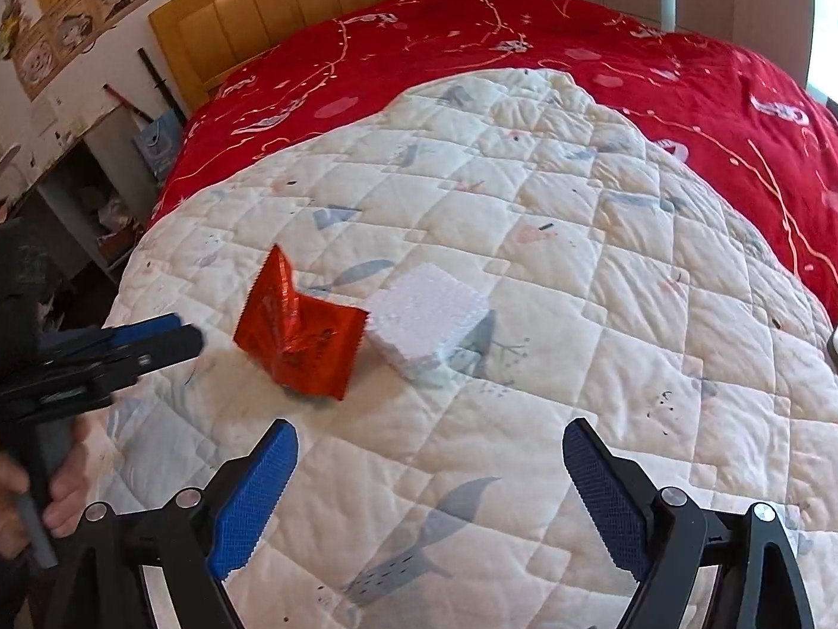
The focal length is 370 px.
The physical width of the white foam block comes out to 63 millimetres.
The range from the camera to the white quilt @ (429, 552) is 144 millimetres.
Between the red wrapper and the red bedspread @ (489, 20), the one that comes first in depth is the red wrapper.
